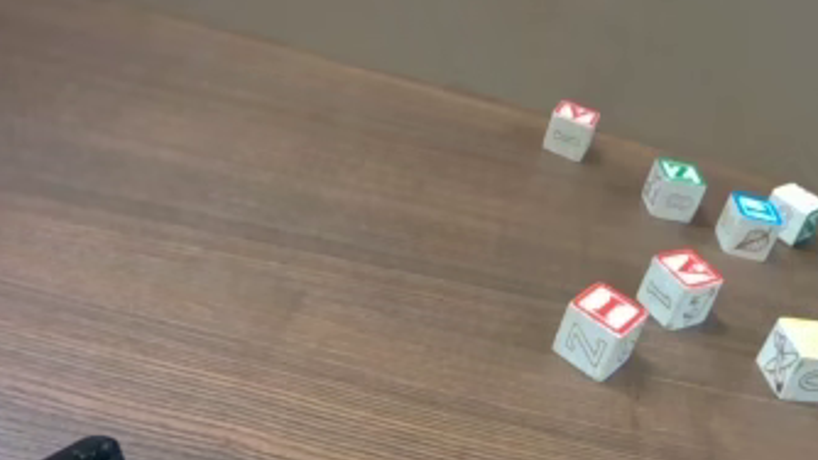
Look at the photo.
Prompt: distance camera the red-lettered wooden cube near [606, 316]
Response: Roughly 37.3 cm from the viewpoint.

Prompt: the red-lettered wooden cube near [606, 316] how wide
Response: Somewhere near 3.4 cm.

